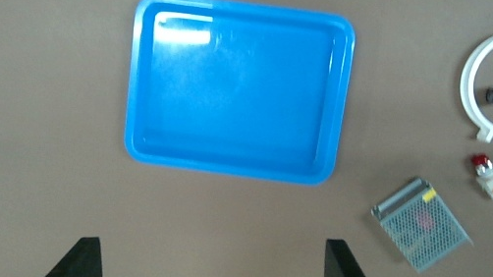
Prompt: From this photo, how wide is the blue tray?
A) 23 centimetres
B) 11 centimetres
C) 16 centimetres
D) 33 centimetres
Response: D) 33 centimetres

Prompt: depth of the blue tray
A) 177 centimetres
B) 61 centimetres
C) 36 centimetres
D) 104 centimetres
Response: B) 61 centimetres

